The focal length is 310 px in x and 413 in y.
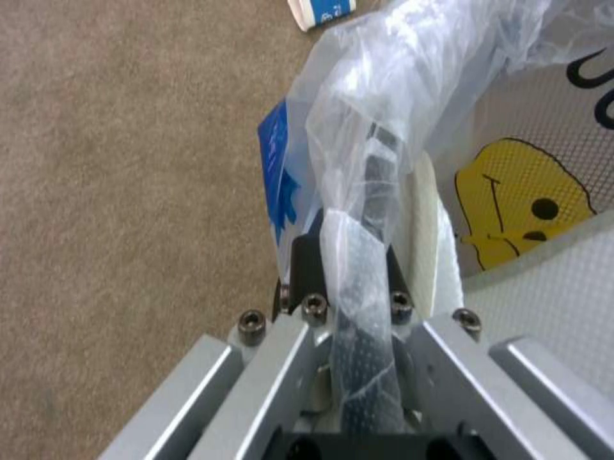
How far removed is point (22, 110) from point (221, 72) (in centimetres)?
26.4

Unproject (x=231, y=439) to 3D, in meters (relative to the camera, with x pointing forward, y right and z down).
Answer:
(0.063, -0.015, 0.032)

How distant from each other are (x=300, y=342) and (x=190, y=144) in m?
0.40

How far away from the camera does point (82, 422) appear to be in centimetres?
32.5

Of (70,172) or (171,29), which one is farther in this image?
(171,29)

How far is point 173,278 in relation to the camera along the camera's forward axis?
38.1cm

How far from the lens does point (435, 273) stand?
0.424 ft

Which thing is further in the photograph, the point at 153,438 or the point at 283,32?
the point at 283,32

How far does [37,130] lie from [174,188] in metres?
0.19

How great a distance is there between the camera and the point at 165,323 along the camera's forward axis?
366 mm

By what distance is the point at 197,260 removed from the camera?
392mm

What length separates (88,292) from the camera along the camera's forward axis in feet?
1.18

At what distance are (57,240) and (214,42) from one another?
30.6 centimetres

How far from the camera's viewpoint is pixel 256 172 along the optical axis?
1.438ft

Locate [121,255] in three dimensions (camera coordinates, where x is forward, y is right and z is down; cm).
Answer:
(37.9, -22.7, 2.1)

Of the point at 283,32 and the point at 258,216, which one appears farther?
the point at 283,32

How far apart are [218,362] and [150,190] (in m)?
0.38

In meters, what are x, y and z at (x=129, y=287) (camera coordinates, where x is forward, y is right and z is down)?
(0.370, -0.211, 0.050)

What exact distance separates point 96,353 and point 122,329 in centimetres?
3.1

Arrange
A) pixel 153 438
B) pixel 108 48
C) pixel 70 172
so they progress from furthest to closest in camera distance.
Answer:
pixel 108 48 → pixel 70 172 → pixel 153 438

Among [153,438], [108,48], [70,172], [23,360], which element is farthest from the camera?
[108,48]

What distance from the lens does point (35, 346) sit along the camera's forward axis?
1.105 ft

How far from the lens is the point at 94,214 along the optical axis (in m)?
0.39
